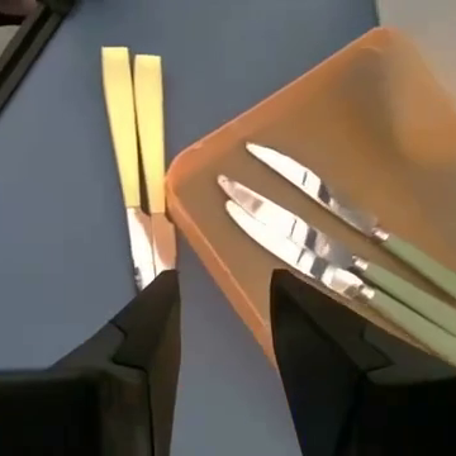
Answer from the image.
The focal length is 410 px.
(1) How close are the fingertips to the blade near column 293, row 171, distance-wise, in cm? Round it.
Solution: 21
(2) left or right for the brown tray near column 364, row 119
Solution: right
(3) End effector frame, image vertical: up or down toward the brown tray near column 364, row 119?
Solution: up
